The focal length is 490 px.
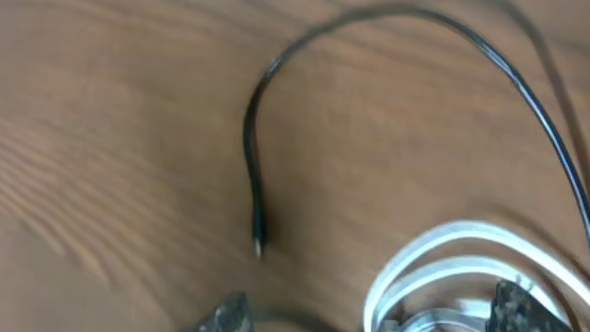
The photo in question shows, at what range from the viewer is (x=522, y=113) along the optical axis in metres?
0.221

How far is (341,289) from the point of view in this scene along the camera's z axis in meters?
0.263

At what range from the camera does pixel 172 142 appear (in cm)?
35.9

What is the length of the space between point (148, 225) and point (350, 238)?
0.538 ft

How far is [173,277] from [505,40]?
0.254 meters

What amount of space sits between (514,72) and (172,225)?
24.2 cm

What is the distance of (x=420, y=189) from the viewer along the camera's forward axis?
9.65 inches

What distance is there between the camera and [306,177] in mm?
288

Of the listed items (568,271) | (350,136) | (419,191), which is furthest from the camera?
(350,136)

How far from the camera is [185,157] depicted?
34.9cm

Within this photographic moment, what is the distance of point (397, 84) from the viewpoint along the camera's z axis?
0.858 feet

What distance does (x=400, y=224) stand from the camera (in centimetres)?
24.9

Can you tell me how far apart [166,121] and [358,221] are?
175 millimetres

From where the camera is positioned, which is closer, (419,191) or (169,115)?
(419,191)

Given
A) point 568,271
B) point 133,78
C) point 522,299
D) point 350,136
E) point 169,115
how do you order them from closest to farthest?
point 522,299 → point 568,271 → point 350,136 → point 169,115 → point 133,78

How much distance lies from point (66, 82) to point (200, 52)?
6.32 inches

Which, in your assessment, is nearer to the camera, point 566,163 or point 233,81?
point 566,163

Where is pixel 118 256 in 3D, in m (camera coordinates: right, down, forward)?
(-0.127, 0.066, 0.372)

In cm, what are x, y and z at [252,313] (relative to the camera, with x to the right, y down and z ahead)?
(-2.4, 8.8, 29.5)

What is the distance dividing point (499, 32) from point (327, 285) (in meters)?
0.163

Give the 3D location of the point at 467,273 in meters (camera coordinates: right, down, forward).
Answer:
(0.083, 0.052, 0.225)

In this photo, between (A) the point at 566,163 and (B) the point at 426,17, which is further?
(B) the point at 426,17

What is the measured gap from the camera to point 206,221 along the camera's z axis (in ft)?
1.077
